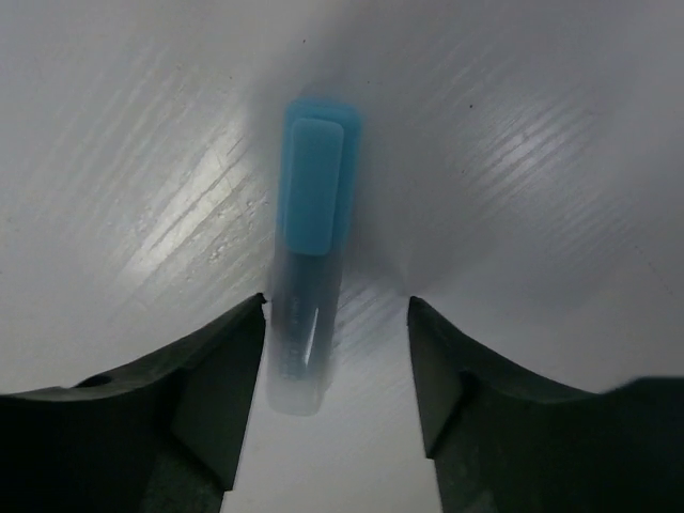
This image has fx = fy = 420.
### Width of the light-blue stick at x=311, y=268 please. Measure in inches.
I'd put it at 0.9 inches.

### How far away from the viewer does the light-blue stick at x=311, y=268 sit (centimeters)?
It's about 13.8 centimeters away.

